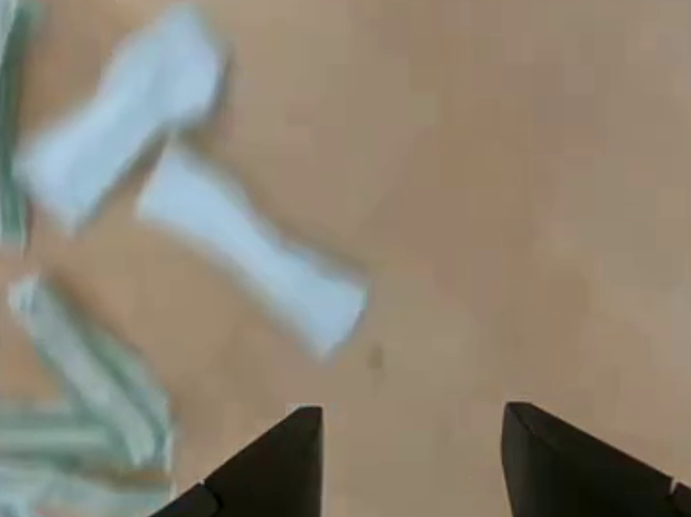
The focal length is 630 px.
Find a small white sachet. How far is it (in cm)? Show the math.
Pixel: (195, 203)
Edge pixels: (153, 173), (352, 328)
Apparent size = sqrt((352 - 153)**2 + (328 - 173)**2) = 252 px
Physical size ~ 8.9 cm
Distance from the camera = focal length * physical size / apparent size = 630 * 8.9 / 252 = 22.2 cm
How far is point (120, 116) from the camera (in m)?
0.206
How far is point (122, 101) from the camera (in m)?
0.204
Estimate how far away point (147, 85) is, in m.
0.201
